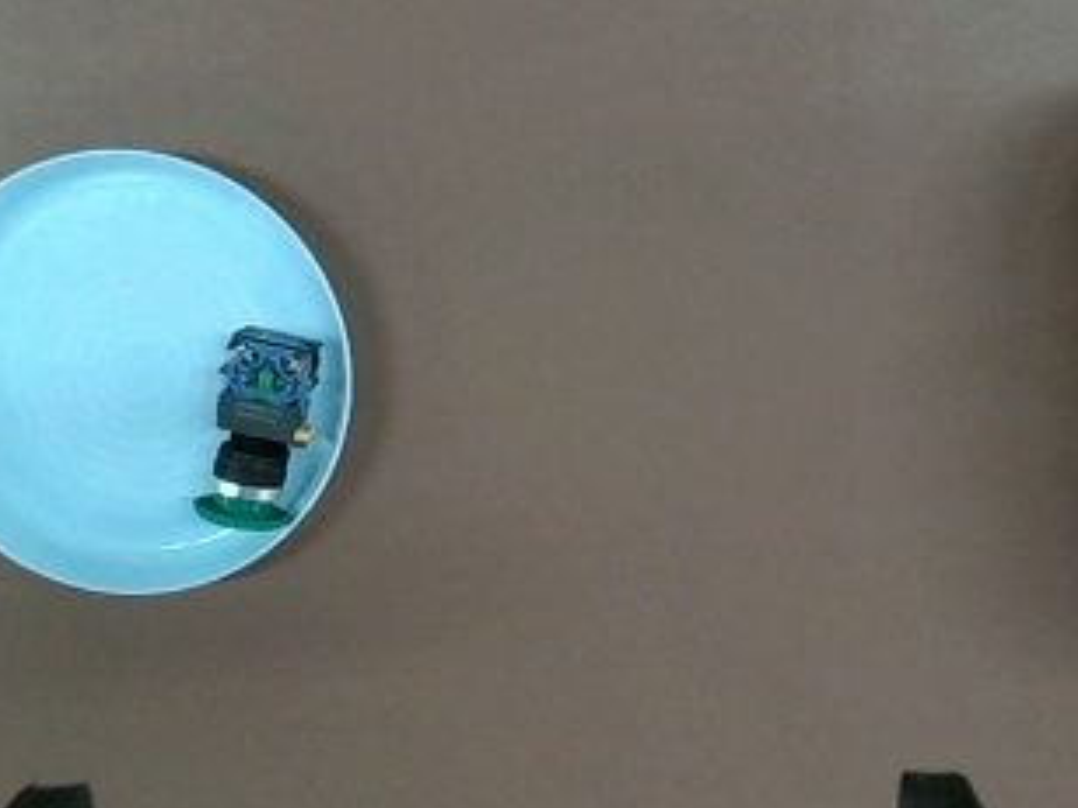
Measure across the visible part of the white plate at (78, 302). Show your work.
Actual span: about 18.3 cm
Opposite edges: (124, 152), (124, 592)
Span in pixels = 592 - 152 = 440 px
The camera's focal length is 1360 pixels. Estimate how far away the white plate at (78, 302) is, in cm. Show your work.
Depth = focal length * actual span / span in pixels = 1360 * 18.3 / 440 = 56.6 cm
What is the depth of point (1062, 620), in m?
0.582
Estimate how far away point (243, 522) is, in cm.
54.5
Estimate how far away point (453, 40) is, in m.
0.552
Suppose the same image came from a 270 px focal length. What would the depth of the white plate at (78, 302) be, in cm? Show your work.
Depth = focal length * actual span / span in pixels = 270 * 18.3 / 440 = 11.2 cm
